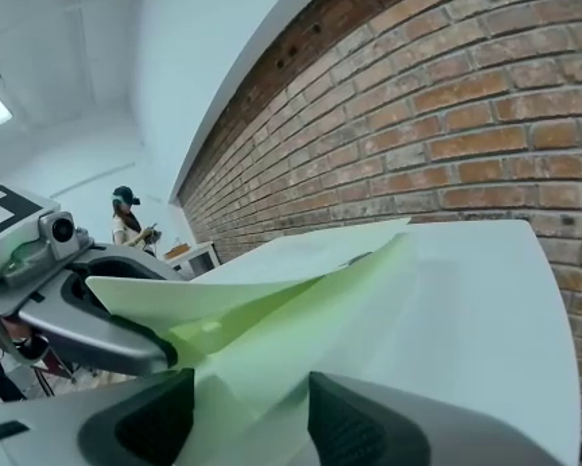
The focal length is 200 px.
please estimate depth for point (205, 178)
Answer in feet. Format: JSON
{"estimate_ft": 5.2}

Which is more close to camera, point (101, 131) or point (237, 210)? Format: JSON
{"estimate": "point (237, 210)"}

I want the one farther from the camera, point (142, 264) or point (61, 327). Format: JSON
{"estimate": "point (142, 264)"}

